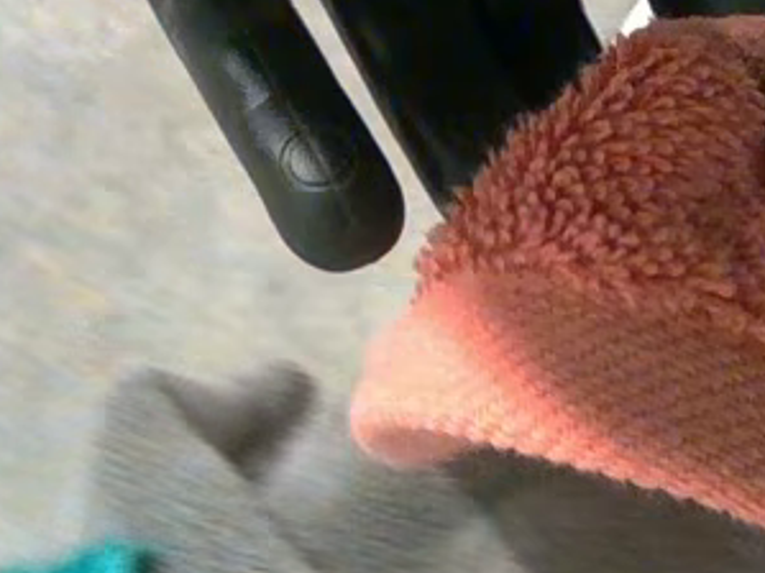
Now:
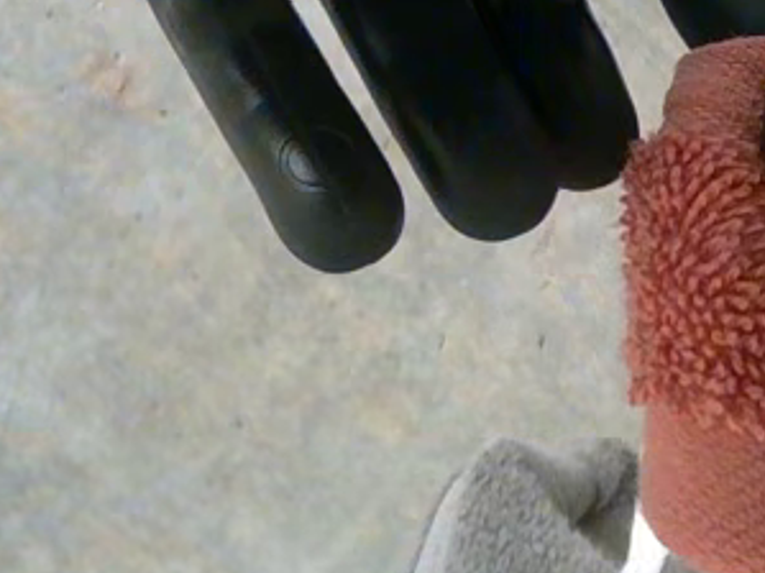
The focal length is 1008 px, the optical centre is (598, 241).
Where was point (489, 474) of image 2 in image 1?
[123, 398]
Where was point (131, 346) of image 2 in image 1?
out of view
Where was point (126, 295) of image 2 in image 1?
out of view
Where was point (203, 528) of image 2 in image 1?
out of view
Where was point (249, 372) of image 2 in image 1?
out of view
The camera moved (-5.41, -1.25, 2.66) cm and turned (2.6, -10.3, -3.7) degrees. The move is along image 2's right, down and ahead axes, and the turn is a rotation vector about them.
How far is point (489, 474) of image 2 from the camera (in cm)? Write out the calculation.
In image 1: (123, 398)
Lens distortion: small
With the camera's turn undone = (123, 398) rotated by (-2.6, 10.3, 3.7) degrees = (317, 410)
Shift in x = 317 - 489 = -172 px
Pixels from centre = 317 - 598 = -281 px
Depth = (focal length * move right - pixels from centre * move ahead) / shift = (1008 * (-5.41) - (-281) * 2.66) / (-172) = (-5453.28 - (-747.46)) / (-172) = -4705.82 / (-172) = 27.4 cm
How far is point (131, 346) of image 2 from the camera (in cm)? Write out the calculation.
In image 1: out of view, so can't triangulate
Estimated depth ≈ 61.4 cm
